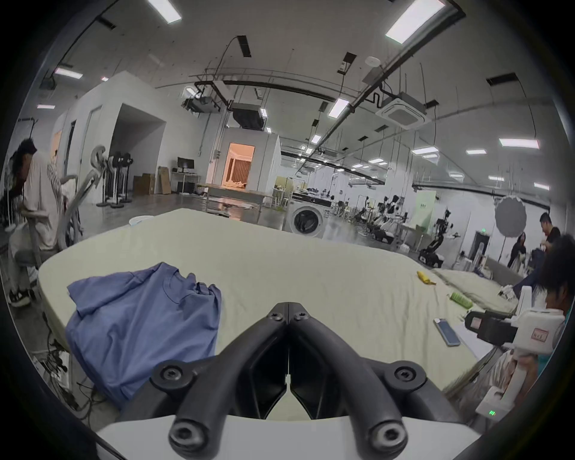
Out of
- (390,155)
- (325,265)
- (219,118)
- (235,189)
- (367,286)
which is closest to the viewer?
(367,286)

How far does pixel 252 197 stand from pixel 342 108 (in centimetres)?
380.4

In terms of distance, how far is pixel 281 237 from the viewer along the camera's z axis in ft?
3.453

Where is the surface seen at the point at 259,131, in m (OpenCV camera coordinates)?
(-1.229, -4.231, 6.435)

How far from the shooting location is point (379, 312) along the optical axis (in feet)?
1.579

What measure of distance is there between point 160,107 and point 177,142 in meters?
1.537

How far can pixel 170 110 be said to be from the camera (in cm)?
365.2

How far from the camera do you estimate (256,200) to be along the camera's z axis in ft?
7.206

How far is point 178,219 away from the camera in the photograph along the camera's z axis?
2.917 feet

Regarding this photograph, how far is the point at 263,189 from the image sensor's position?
703.8 cm

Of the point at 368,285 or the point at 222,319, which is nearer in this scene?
the point at 222,319

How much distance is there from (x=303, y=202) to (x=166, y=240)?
6.314 ft

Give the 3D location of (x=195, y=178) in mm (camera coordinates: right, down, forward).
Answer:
(-3719, -2082, 5962)

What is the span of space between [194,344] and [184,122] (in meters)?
6.920

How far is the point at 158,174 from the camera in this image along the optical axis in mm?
4198

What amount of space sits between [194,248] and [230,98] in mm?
5792

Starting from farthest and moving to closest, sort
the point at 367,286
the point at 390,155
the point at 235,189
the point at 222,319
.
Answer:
the point at 390,155 > the point at 235,189 > the point at 367,286 > the point at 222,319

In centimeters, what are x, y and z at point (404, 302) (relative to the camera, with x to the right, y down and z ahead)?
(47.9, 29.7, 54.9)

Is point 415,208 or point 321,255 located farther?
point 415,208

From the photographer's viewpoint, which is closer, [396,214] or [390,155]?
[396,214]

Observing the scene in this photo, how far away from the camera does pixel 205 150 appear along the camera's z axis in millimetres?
5797

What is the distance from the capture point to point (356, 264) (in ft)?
2.889

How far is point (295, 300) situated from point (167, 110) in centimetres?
625.2
